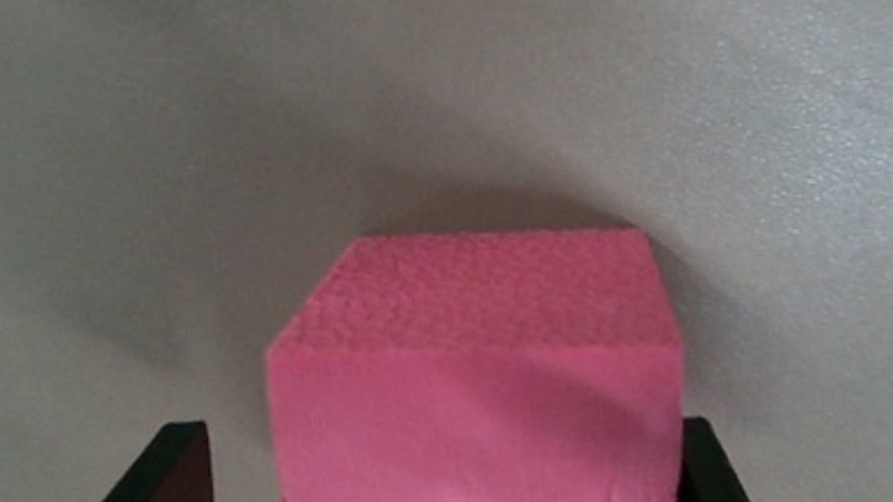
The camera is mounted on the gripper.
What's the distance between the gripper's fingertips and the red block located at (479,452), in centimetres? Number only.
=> 4.7
